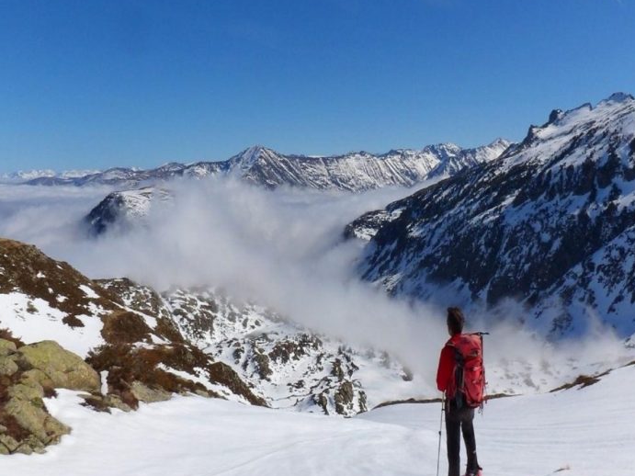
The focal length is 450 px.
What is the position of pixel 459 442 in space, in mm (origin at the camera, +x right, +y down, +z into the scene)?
(3358, 4853, 10852)

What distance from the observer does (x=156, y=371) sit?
40352mm

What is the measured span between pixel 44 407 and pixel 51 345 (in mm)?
9637

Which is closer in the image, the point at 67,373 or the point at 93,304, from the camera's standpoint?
the point at 67,373

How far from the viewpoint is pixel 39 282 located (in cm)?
6322

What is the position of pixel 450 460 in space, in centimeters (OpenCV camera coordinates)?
(307, 513, 1053)

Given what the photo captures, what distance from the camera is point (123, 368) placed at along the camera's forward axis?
37010mm

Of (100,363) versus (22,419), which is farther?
(100,363)

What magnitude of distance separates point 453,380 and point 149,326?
2467 inches

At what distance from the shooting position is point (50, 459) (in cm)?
2010

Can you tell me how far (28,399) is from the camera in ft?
75.0

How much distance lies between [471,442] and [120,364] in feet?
114

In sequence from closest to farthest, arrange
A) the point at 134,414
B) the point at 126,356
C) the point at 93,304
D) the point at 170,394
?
the point at 134,414
the point at 170,394
the point at 126,356
the point at 93,304

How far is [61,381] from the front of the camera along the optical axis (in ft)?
95.1

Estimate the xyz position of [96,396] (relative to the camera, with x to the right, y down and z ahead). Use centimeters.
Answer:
(-1383, 994, 2847)

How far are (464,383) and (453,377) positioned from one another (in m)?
0.26

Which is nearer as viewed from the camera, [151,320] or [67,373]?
[67,373]

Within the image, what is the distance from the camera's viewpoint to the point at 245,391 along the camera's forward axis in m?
63.2

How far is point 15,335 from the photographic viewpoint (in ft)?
155

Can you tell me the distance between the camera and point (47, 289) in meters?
62.2

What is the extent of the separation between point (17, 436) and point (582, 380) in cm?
3671

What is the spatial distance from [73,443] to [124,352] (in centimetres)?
2745

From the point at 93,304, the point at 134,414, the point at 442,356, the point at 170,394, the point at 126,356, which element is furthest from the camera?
the point at 93,304
